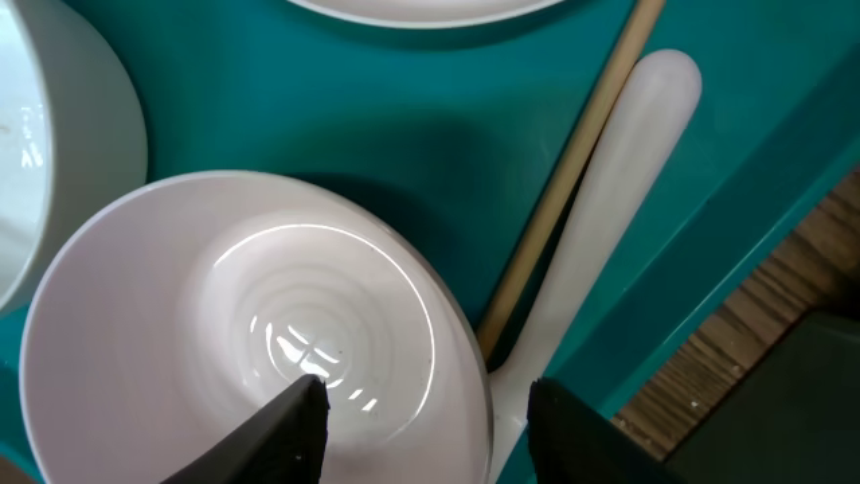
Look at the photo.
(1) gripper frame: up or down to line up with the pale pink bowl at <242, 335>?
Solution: down
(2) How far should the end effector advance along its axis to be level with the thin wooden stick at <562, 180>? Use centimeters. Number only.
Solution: 5.5
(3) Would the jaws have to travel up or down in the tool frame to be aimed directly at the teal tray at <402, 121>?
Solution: up
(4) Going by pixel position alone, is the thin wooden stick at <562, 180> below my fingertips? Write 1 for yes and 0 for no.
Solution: 0
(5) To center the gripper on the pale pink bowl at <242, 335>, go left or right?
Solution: left
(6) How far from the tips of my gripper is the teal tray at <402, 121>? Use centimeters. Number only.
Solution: 8.4
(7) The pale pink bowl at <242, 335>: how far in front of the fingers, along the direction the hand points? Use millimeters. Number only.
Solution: 50
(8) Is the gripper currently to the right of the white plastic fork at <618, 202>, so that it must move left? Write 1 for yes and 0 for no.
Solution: 0
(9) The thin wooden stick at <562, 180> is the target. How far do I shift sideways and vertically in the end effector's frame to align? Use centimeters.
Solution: right: 4.1 / up: 3.3
